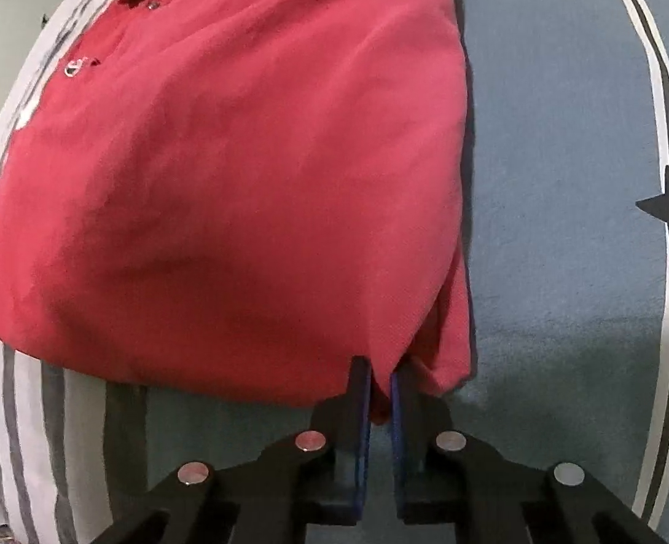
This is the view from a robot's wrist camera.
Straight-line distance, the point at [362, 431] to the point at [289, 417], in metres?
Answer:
approx. 0.058m
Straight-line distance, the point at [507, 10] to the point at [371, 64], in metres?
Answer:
approx. 0.078m
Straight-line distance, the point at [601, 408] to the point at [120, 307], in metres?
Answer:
approx. 0.188m
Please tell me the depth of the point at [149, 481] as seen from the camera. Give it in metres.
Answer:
approx. 0.152m
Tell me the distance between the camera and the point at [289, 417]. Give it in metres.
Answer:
approx. 0.132m
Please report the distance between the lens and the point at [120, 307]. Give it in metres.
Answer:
approx. 0.146m
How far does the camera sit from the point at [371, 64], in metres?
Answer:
approx. 0.132m
